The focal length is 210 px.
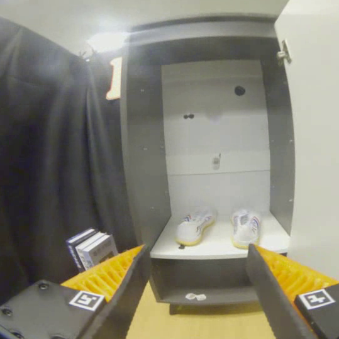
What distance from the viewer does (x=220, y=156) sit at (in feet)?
2.127

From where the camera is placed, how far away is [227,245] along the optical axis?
460 millimetres

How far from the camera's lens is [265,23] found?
13.29 inches

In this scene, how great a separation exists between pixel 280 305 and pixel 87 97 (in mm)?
1148

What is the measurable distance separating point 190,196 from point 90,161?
22.96 inches

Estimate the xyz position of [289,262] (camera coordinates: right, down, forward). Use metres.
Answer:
(0.071, 0.068, 0.100)

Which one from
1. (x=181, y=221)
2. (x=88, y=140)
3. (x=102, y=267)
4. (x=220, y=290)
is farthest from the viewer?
(x=88, y=140)

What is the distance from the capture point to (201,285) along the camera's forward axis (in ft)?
1.628

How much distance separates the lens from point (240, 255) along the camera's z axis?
410mm

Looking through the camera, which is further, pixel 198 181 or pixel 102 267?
pixel 198 181

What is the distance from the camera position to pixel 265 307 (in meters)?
0.079

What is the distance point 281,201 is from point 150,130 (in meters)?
0.428

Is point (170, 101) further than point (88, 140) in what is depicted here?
No

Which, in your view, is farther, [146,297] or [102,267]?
[146,297]

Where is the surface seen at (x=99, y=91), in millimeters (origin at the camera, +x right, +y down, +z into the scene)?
(-377, -450, 960)

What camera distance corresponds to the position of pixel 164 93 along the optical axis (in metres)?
0.662

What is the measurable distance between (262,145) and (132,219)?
1.545ft

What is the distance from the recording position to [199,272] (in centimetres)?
56.6

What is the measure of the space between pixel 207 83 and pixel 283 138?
338 millimetres

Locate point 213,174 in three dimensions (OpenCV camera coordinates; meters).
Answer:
(0.143, 0.021, 0.662)

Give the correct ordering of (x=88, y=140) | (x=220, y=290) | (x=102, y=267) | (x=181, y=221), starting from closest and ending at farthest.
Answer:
(x=102, y=267) → (x=220, y=290) → (x=181, y=221) → (x=88, y=140)

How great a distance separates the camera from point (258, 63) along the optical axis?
0.576 meters

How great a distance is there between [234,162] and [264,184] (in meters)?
0.136
